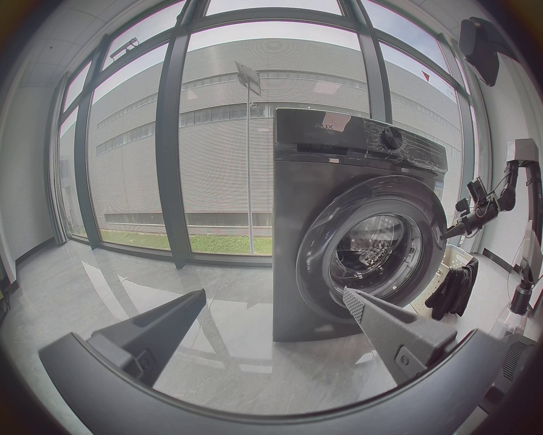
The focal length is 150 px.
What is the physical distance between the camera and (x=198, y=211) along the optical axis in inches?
41.10

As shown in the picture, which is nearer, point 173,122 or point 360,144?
point 360,144

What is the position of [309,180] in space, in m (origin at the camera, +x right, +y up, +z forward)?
(0.087, 0.083, 0.318)

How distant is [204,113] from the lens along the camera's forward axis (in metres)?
0.835

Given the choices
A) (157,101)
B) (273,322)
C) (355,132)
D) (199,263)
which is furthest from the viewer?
(199,263)

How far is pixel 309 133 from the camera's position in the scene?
0.924 feet

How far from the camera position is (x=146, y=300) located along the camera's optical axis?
66.0cm

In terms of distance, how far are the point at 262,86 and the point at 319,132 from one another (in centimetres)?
86.2

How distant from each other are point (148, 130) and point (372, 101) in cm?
169.5

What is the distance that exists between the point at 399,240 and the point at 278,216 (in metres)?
0.412

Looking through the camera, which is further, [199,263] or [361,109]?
[199,263]

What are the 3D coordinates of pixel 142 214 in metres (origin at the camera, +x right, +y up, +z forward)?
(-1.151, 0.024, 1.056)

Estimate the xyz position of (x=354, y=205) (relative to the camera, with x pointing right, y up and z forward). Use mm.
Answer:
(191, 27, 308)

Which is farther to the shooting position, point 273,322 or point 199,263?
point 199,263

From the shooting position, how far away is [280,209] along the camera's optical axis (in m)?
0.342

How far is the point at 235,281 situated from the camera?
934mm

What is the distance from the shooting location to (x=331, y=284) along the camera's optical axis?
393mm

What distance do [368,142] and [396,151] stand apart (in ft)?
0.295

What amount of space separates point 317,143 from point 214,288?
95.6 cm

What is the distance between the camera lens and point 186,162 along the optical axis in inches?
36.92

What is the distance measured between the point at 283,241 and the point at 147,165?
126.8cm

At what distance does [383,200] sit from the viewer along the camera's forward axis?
308 mm

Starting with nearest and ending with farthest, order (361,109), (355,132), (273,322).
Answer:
(355,132) → (273,322) → (361,109)
